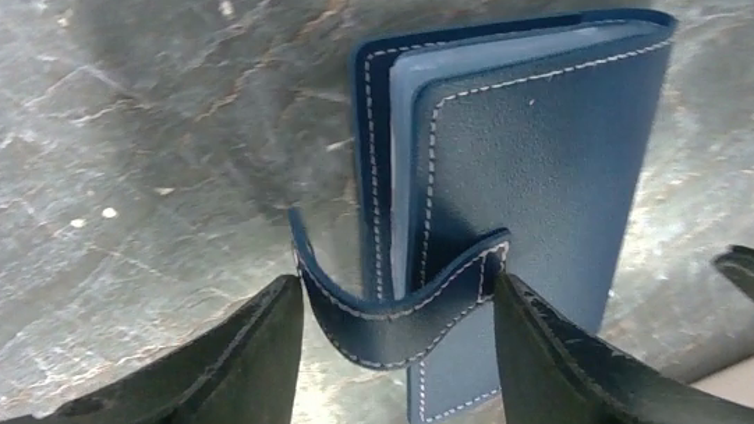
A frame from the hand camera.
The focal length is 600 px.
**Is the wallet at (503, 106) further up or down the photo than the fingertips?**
In the photo, the wallet at (503, 106) appears further up.

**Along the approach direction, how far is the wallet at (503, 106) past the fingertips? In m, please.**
0.014 metres from the fingertips.

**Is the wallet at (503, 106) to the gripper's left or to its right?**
That's right.

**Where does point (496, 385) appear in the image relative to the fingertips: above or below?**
Point (496, 385) appears below the fingertips in the image.

